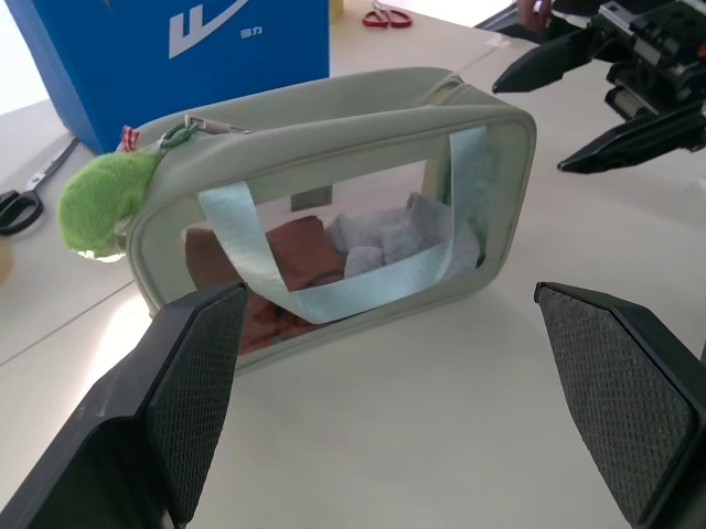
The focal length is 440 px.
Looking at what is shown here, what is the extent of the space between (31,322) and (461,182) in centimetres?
33.5

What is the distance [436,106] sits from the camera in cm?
24.7

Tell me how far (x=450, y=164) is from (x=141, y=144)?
168mm

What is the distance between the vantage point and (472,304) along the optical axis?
337mm

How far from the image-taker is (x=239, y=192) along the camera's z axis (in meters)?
0.215

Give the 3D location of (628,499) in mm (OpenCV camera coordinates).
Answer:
(43, 36, 67)

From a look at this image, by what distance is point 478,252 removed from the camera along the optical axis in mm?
325

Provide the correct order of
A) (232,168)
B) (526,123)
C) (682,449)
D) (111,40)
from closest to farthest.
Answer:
(682,449) → (232,168) → (526,123) → (111,40)

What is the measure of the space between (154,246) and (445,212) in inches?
7.08

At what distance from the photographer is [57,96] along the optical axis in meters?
0.448

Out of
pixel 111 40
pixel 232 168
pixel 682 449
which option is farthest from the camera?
pixel 111 40

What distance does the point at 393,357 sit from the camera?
306mm

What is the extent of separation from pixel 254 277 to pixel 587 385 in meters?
0.183

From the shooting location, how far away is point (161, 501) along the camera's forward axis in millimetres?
65

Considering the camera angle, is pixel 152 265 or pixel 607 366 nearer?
pixel 607 366

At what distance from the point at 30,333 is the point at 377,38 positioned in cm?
69.0

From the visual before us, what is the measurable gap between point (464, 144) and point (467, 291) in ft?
0.422

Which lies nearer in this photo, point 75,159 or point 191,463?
point 191,463

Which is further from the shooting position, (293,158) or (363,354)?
(363,354)

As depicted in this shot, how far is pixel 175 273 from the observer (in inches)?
9.15

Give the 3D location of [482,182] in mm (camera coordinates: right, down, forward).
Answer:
(83, -54, 279)

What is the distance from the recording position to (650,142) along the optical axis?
10.01 inches

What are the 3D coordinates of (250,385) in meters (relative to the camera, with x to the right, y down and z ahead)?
(-0.068, 0.079, 0.291)
